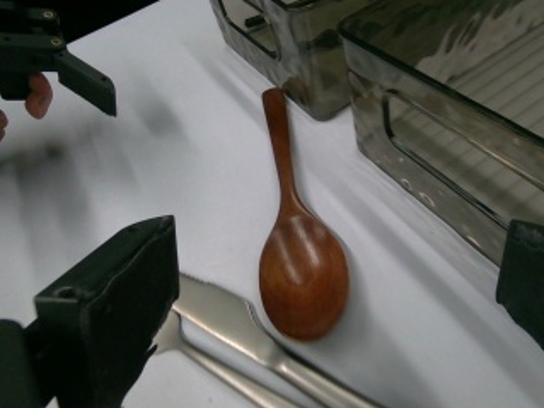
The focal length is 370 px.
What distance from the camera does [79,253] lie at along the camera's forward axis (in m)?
0.236

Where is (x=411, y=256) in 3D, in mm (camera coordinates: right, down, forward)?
(67, 25, 172)

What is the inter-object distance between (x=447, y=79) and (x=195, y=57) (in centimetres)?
21.5

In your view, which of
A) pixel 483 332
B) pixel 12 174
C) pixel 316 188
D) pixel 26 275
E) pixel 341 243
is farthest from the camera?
pixel 12 174

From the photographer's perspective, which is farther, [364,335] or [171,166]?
[171,166]

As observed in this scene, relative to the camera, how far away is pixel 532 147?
0.103 meters

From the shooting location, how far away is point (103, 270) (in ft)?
0.223

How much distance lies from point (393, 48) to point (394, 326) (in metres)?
0.144

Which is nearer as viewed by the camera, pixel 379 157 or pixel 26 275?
pixel 379 157

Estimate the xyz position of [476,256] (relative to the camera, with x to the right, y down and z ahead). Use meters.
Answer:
(0.094, 0.024, 0.163)

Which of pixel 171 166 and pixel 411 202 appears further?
pixel 171 166

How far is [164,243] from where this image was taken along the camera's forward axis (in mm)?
85

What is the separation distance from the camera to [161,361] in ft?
0.588

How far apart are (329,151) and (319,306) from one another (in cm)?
10.4

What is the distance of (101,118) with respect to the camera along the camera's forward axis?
318 mm

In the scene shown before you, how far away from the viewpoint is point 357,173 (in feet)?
0.689

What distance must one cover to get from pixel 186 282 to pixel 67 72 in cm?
14.8

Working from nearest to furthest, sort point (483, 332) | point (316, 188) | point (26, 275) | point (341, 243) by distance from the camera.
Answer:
point (483, 332)
point (341, 243)
point (316, 188)
point (26, 275)

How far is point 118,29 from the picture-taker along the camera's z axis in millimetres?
415

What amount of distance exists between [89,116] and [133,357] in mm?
301

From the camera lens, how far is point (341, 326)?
6.43 inches

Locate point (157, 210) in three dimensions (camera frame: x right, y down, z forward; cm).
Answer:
(-7.1, 0.4, 23.8)

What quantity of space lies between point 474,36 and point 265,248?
0.186 meters
